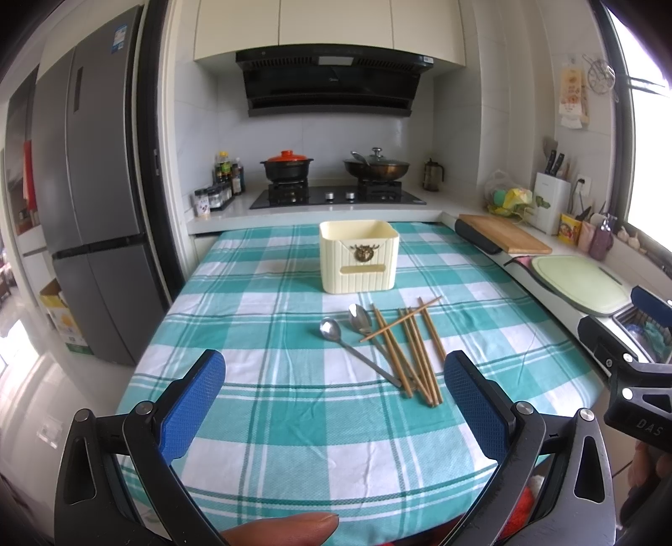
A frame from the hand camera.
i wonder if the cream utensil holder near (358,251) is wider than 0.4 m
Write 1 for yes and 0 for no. 0
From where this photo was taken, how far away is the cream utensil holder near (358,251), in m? The depth is 0.514 m.
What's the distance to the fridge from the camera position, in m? Its depth is about 0.924 m.
